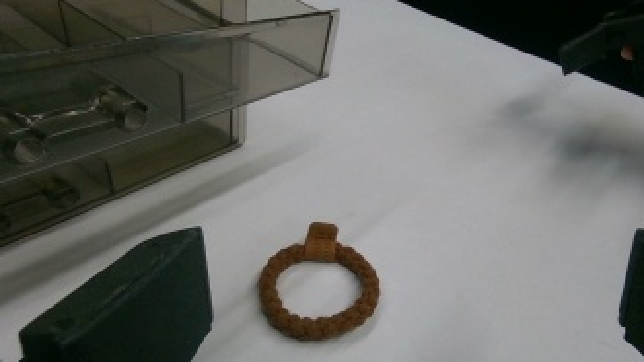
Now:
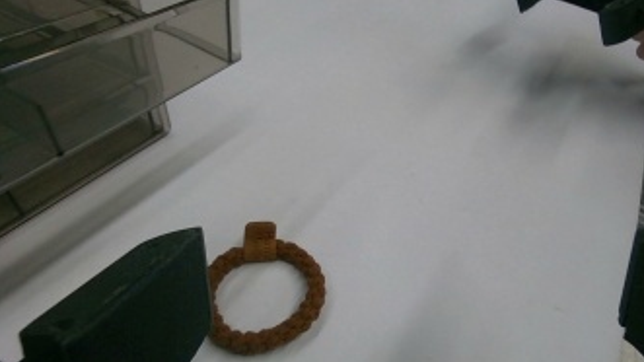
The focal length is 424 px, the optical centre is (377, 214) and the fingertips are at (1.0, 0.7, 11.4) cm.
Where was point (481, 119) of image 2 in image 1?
[523, 170]
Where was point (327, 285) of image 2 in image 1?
[381, 287]
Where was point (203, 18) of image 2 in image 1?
[302, 37]
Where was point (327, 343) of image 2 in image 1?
[378, 340]
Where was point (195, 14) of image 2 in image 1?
[296, 31]
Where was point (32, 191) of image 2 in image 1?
[125, 174]
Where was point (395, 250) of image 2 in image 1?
[445, 267]
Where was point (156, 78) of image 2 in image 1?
[243, 87]
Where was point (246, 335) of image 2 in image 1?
[303, 320]
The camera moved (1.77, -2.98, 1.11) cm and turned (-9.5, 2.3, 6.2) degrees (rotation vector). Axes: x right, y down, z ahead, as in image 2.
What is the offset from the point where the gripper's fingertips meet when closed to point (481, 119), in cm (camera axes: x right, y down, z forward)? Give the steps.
In image 1: (523, 170)
Lens distortion: small
Corrected for the turn = (523, 170) rotated by (9.5, -2.3, -6.2) degrees = (499, 83)
Parallax in y = 83 - 119 = -36 px
Pixels from centre = 83 - 214 = -131 px
Depth = (focal length * move down - pixels from centre * move ahead) / parallax = (424 * (-2.98) - (-131) * 1.11) / (-36) = (-1263.52 - (-145.41)) / (-36) = -1118.11 / (-36) = 31.1 cm
Right of the camera = (x - centre x) * depth / focal length = (481 - 377) * 31.1 / 424 = 7.6 cm
Down from the camera = (y - centre y) * depth / focal length = (119 - 214) * 31.1 / 424 = -7.0 cm
Offset = (right, down, depth) - fingertips = (7.6, -7.0, 31.1) - (1.0, 0.7, 11.4) = (6.6, -7.7, 19.7) cm
Between the fingers? no
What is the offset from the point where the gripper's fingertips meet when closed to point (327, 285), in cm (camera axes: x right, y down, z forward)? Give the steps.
In image 1: (381, 287)
Lens distortion: small
Corrected for the turn = (381, 287) rotated by (9.5, -2.3, -6.2) degrees = (368, 216)
Parallax in y = 216 - 285 = -69 px
Pixels from centre = 216 - 214 = 2 px
Depth = (focal length * move down - pixels from centre * move ahead) / parallax = (424 * (-2.98) - 2 * 1.11) / (-69) = (-1263.52 - 2.22) / (-69) = -1265.74 / (-69) = 18.3 cm
Right of the camera = (x - centre x) * depth / focal length = (327 - 377) * 18.3 / 424 = -2.2 cm
Down from the camera = (y - centre y) * depth / focal length = (285 - 214) * 18.3 / 424 = 3.1 cm
Offset = (right, down, depth) - fingertips = (-2.2, 3.1, 18.3) - (1.0, 0.7, 11.4) = (-3.2, 2.4, 6.9) cm
Between the fingers? no
